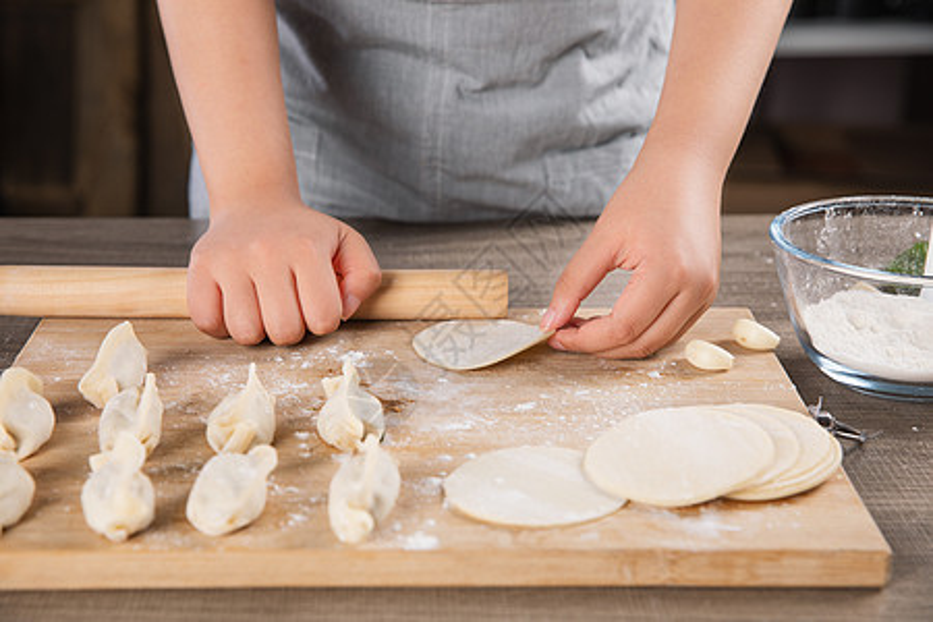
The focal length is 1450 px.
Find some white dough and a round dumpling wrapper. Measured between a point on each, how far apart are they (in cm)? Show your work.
White dough: pixel (679, 457), depth ≈ 71.3 cm
Round dumpling wrapper: pixel (527, 488), depth ≈ 69.6 cm
Difference in the image plane ≈ 7.6 cm
Depth difference = 71.3 - 69.6 = 1.7 cm
Distance = √(difference in the image plane² + depth difference²) = √(7.6² + 1.7²) = 7.8 cm
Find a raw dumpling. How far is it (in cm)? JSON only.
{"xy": [119, 490], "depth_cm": 66.0}
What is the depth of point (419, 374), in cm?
82.9
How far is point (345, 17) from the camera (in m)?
1.010
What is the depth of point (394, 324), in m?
0.903
